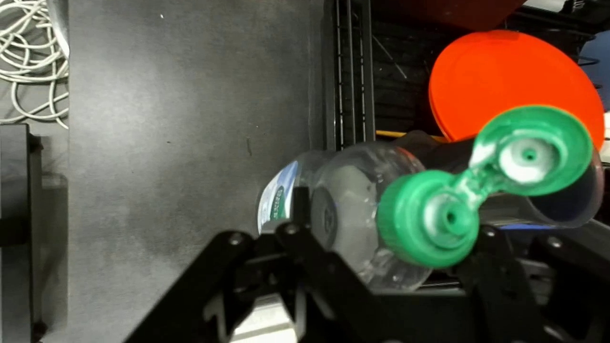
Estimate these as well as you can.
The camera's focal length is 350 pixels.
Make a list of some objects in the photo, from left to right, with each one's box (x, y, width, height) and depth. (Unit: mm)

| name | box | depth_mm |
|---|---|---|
| white cable | [0, 0, 69, 129] | 1053 |
| black wire dish rack | [323, 0, 278, 150] | 353 |
| orange plate | [429, 30, 176, 120] | 332 |

